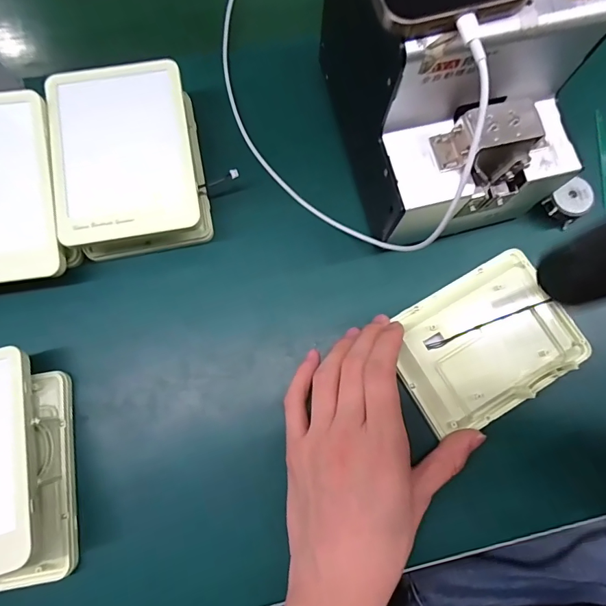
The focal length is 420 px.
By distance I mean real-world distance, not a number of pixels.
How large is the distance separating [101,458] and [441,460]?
0.238 m

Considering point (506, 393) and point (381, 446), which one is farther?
point (506, 393)

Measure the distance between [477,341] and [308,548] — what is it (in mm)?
182

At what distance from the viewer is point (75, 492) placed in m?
0.287

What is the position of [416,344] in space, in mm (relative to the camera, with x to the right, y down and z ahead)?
(83, 30, 305)

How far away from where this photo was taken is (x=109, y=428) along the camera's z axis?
0.985 feet

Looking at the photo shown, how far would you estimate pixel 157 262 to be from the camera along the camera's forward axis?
32.8cm

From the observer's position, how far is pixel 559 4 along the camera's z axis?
0.703 ft

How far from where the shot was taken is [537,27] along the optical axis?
214 millimetres

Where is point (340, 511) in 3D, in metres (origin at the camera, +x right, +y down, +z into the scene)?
(0.022, 0.125, 0.249)

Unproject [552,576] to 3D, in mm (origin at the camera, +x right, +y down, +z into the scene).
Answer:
(245, 269, 409)

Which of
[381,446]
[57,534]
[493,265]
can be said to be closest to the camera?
[381,446]

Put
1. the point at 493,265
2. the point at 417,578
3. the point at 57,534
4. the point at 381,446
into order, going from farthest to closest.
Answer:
1. the point at 417,578
2. the point at 493,265
3. the point at 57,534
4. the point at 381,446

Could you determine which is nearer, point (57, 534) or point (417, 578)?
point (57, 534)

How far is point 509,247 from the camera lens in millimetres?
336

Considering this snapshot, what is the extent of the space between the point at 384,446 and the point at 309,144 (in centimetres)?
25.1

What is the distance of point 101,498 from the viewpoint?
0.296m

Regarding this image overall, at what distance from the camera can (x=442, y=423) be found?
0.980 feet

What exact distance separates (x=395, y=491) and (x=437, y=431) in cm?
7.0

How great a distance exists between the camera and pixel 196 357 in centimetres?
31.6

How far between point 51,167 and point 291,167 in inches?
7.05

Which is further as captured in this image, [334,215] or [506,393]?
[334,215]

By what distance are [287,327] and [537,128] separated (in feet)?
0.688
